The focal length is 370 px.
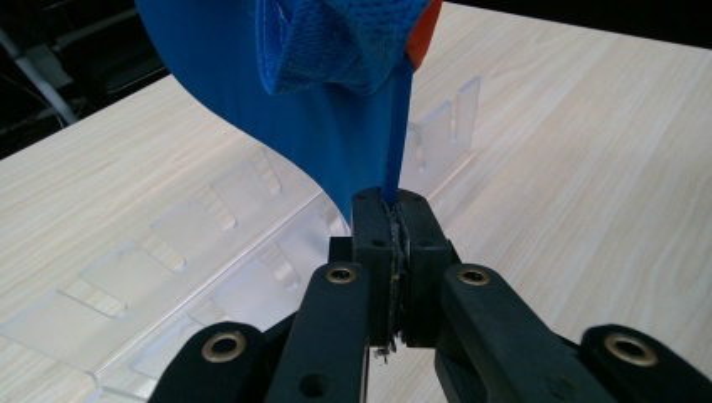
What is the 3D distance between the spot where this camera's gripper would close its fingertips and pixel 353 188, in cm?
5.8

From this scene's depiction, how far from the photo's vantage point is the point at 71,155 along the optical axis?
1.209 ft

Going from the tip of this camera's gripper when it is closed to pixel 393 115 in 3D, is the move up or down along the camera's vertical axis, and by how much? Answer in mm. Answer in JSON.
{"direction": "up", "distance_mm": 30}

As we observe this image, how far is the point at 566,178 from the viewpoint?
0.268 metres

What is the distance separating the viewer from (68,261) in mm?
277

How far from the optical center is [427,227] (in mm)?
89

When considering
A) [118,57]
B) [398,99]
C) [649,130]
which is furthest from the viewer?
[118,57]

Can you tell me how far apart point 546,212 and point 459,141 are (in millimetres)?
79

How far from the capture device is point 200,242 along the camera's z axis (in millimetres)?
223

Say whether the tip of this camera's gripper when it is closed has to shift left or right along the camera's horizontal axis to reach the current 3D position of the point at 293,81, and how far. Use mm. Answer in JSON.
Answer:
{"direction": "left", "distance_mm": 26}

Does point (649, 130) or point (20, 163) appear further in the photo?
point (20, 163)

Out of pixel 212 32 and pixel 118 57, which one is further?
pixel 118 57

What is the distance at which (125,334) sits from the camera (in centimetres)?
21.6

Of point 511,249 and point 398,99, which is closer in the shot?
point 398,99

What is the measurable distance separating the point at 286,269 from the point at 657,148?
11.46 inches

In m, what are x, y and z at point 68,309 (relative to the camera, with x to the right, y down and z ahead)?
(-0.146, 0.055, 0.182)

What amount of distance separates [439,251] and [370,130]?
5.8 centimetres

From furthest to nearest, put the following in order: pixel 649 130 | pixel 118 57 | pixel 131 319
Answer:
pixel 118 57
pixel 649 130
pixel 131 319

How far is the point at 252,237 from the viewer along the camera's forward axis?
0.826ft

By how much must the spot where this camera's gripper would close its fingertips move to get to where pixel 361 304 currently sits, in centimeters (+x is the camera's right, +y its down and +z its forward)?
(-0.9, 1.1, -4.9)

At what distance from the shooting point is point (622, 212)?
24.2 centimetres

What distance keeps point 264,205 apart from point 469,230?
14.1 centimetres

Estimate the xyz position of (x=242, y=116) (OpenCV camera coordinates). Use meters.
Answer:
(-0.059, -0.044, 0.188)

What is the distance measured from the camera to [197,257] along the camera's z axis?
0.743ft

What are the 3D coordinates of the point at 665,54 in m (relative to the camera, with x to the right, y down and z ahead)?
(0.307, -0.146, 0.359)

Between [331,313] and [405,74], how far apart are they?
0.186ft

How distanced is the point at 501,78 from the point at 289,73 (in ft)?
1.084
